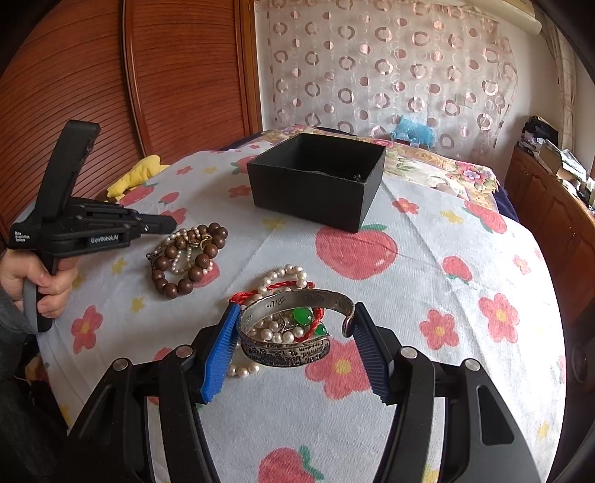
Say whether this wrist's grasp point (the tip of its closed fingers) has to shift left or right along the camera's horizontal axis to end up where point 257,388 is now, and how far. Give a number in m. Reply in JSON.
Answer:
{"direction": "left", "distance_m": 0.026}

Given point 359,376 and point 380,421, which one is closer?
point 380,421

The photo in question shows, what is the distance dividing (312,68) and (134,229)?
2.163 m

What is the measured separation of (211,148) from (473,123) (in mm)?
1979

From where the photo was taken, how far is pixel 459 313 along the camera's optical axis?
0.148 meters

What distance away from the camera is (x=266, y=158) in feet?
0.826

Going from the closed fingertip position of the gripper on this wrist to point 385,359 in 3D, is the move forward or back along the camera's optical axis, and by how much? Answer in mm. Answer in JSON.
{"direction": "back", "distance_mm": 59}

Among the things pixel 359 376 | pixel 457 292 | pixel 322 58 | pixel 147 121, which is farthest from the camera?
pixel 322 58

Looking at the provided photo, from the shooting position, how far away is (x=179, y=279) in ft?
0.623

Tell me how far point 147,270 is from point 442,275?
0.287 meters

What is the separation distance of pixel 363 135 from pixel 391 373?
2.158 metres

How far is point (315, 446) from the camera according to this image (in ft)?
0.311

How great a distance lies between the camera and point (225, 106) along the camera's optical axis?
1032 millimetres

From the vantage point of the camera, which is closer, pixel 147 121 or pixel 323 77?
pixel 147 121

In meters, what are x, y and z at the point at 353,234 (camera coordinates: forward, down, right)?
(0.221, -0.015, 0.056)

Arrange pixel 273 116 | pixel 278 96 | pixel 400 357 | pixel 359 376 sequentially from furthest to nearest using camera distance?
pixel 273 116 > pixel 278 96 > pixel 359 376 > pixel 400 357

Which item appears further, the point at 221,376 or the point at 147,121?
the point at 147,121

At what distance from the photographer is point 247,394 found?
0.120m

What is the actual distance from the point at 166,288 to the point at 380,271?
183 mm

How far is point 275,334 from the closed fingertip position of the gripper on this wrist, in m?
0.026

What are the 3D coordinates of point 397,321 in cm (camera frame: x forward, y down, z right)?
(15.1, 5.2, 7.4)

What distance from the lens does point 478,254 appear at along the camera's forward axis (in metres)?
0.191

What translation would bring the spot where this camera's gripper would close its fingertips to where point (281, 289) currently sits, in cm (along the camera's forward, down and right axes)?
(4.6, -0.7, -1.3)

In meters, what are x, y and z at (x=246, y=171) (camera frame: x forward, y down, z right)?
(0.345, -0.127, -0.080)

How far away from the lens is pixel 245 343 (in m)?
0.092

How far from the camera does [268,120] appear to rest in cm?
211.8

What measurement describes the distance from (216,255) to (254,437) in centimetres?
16.1
